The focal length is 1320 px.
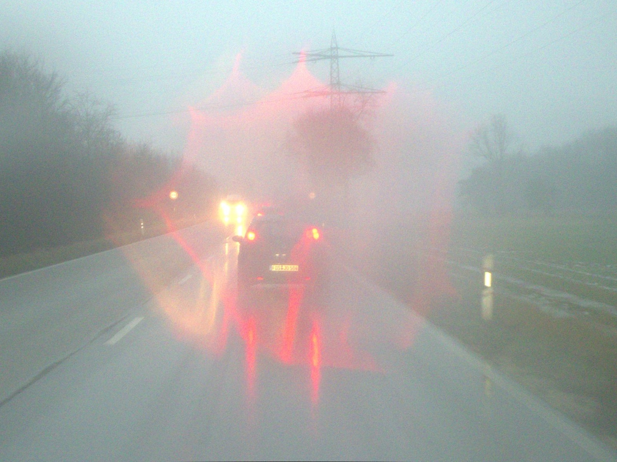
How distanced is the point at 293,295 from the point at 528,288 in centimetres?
615

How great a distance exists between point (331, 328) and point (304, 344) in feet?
1.80

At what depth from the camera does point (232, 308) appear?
2249cm

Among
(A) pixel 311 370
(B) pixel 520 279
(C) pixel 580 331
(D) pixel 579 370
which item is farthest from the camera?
(A) pixel 311 370

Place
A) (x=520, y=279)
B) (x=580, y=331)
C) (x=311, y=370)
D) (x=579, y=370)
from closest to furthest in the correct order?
(x=579, y=370)
(x=580, y=331)
(x=520, y=279)
(x=311, y=370)

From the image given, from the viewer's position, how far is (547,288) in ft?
57.3

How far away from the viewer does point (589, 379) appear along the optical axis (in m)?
11.8

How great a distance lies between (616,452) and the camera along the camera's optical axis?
28.0 ft

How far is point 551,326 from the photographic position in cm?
1553

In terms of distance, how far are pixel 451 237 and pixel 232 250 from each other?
241 inches

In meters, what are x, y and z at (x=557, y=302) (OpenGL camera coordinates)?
(3.27, -0.94, -17.41)

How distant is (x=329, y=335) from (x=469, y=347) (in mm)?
5572

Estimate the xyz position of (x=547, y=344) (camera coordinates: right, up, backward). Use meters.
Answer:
(2.60, -1.23, -14.43)

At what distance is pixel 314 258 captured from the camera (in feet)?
74.1

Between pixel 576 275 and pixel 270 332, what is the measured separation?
22.7ft

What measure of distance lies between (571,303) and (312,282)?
6451 mm

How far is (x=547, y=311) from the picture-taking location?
17.7 metres

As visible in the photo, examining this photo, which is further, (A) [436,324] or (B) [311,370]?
(B) [311,370]

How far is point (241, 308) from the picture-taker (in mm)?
22473

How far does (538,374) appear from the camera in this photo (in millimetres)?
12673

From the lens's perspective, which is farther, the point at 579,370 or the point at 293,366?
the point at 293,366

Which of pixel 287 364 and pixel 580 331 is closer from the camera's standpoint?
pixel 580 331

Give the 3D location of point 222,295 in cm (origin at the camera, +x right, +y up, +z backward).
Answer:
(-147, -110, -2272)
